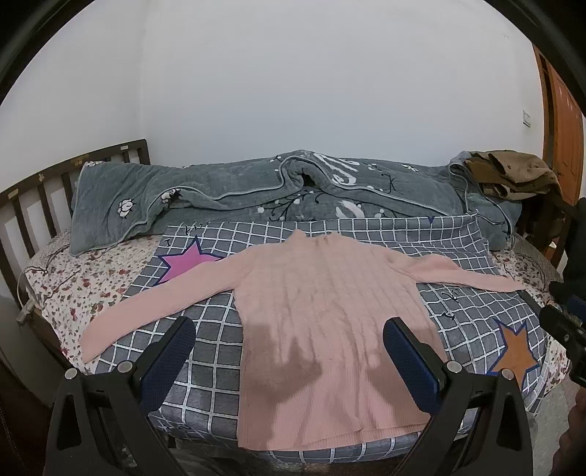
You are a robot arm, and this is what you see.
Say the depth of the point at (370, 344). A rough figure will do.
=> 31 cm
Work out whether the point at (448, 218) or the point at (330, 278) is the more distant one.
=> The point at (448, 218)
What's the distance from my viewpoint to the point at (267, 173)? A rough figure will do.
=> 71 cm
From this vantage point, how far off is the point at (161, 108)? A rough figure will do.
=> 87 cm
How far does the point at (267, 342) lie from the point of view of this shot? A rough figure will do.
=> 32 cm
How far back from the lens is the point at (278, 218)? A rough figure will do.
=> 68 cm
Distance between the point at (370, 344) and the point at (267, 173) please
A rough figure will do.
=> 60 cm
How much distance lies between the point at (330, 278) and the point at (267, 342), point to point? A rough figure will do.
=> 21 cm
